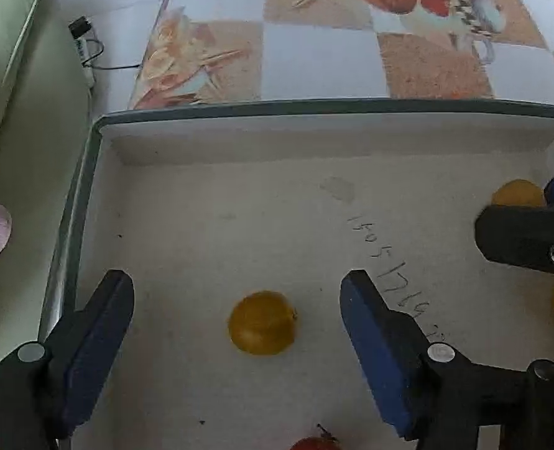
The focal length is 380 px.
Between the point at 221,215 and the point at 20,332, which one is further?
the point at 20,332

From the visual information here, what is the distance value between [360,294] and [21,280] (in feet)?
1.873

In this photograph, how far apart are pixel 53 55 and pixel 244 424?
0.657m

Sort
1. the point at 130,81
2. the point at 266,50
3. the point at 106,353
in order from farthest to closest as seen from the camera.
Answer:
the point at 130,81 > the point at 266,50 > the point at 106,353

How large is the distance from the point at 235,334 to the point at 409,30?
18.4 centimetres

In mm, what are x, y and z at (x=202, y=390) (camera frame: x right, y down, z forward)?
(-25, 59, 125)

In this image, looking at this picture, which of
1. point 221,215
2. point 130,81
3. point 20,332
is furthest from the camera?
point 130,81

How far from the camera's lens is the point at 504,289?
13.6 cm

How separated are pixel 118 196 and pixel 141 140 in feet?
0.080

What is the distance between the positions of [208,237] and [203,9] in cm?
13.7

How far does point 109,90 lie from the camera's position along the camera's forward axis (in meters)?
0.866

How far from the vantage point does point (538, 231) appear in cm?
9.2

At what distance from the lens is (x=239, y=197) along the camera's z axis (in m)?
0.149

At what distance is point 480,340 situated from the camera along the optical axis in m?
0.130

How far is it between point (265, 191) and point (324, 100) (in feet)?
0.140

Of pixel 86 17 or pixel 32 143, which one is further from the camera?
pixel 86 17

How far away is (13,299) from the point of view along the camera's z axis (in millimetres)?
473

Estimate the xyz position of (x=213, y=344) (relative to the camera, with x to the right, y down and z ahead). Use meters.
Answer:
(-0.022, 0.043, 0.130)

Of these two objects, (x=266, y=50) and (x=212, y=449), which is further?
(x=266, y=50)

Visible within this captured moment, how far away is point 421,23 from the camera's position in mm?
192

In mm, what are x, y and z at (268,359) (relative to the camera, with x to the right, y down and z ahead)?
(-2, 47, 129)

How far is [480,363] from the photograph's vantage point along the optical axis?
0.127 metres

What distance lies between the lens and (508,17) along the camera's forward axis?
0.195 m
